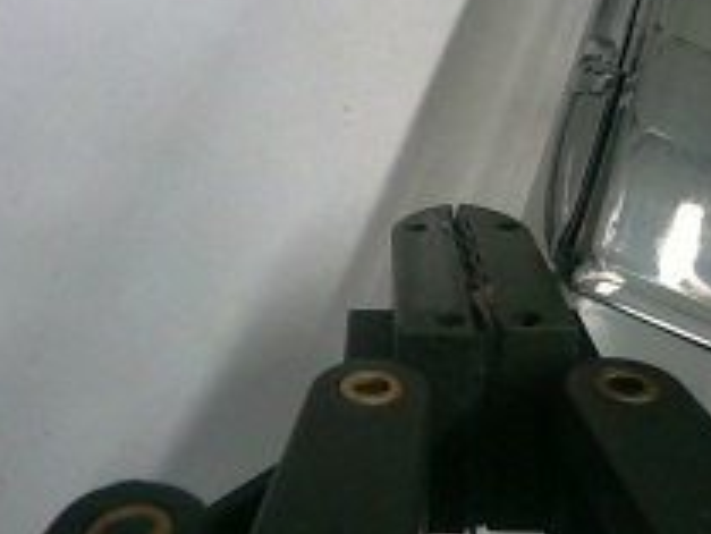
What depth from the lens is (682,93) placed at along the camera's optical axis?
15.4 centimetres

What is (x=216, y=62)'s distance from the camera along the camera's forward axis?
0.459ft

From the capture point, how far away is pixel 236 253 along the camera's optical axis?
0.128 meters

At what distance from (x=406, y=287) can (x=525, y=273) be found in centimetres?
1.5

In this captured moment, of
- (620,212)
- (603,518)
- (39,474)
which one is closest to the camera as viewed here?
(603,518)

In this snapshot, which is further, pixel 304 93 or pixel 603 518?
pixel 304 93

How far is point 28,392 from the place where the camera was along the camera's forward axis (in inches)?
4.54

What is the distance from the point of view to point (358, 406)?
0.071 meters

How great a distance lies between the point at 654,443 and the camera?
0.209 ft

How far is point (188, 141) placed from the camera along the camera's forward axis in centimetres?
13.4

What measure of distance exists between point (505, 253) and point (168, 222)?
0.203 ft

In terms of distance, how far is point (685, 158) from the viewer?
0.143 meters

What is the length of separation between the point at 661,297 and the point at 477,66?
0.195 ft

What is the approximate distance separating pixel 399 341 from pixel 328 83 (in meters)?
0.077

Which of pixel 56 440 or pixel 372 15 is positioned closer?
pixel 56 440

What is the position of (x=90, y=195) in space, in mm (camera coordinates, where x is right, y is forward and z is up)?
(-45, 127, 12)

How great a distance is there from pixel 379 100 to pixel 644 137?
0.053 m

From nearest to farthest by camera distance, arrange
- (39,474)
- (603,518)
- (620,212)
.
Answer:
(603,518) → (39,474) → (620,212)

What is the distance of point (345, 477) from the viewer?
6.1 centimetres

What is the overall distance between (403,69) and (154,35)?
48mm

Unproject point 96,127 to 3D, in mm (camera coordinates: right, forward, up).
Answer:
(-46, 132, 25)

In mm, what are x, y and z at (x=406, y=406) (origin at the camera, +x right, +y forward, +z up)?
(5, 71, -13)

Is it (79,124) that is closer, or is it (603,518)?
(603,518)
